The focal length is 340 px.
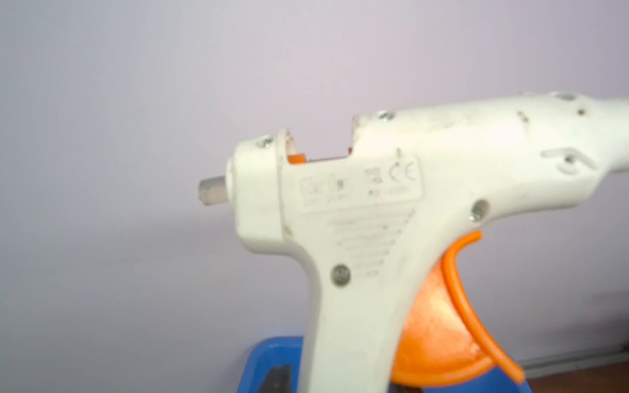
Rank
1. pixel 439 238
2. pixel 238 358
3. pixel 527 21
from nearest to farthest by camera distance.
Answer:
pixel 439 238 → pixel 527 21 → pixel 238 358

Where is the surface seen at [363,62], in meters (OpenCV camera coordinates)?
(0.058, -0.145, 0.387)

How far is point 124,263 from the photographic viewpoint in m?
0.47

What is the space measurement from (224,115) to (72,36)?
0.16m

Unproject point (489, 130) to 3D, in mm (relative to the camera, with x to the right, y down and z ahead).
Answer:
(39, -14, 73)

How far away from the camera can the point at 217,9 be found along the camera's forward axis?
35.6cm

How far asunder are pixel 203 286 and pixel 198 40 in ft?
0.99

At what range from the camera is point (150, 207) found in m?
0.44

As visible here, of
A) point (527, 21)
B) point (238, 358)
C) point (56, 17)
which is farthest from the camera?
point (238, 358)

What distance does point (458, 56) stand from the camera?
39.3cm

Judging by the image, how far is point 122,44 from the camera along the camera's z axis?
1.188ft

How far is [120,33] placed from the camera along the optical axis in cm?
35.8

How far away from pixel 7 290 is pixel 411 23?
23.26 inches

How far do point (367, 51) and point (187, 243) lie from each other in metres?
0.32

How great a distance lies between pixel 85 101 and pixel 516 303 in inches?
26.56

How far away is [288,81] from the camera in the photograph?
15.35 inches

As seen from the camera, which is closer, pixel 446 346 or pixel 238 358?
pixel 446 346

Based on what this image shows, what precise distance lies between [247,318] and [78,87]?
1.145 ft

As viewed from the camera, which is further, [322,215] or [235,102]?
[235,102]

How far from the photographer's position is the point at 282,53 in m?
0.38

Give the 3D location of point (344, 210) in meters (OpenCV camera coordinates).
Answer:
(0.006, 0.003, 0.070)

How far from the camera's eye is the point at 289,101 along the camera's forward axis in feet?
1.31
